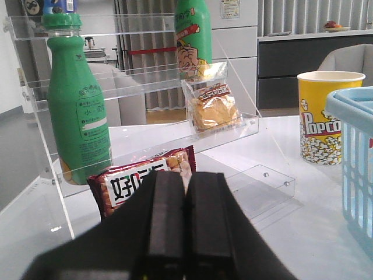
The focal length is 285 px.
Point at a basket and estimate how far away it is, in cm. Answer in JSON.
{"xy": [356, 170], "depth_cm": 35.3}
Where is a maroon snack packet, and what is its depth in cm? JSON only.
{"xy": [121, 183], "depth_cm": 33.5}
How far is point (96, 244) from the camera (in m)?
0.069
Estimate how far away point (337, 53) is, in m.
1.757
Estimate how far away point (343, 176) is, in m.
0.393
